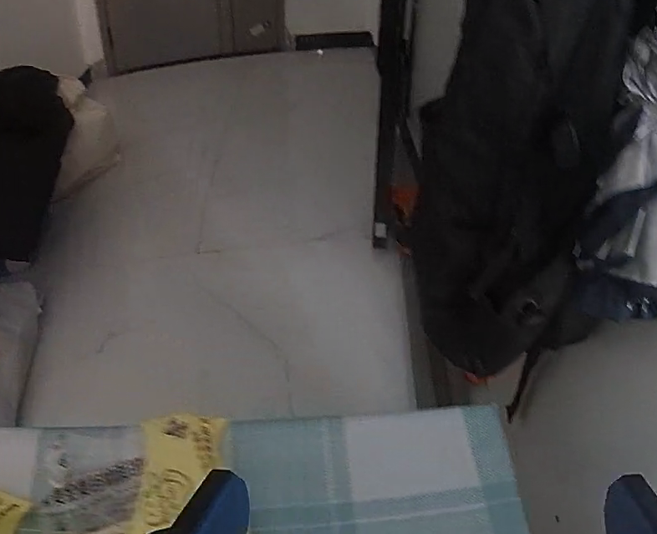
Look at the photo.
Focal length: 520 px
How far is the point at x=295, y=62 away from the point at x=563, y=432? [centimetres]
Around 184.0 centimetres, point to point.
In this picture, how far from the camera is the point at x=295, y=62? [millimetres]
2000 millimetres.
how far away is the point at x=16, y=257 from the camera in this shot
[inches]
37.0 inches.
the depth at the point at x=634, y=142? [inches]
About 11.3 inches.
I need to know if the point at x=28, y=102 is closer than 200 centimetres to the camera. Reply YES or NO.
YES
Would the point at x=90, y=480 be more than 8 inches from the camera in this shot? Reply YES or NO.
YES
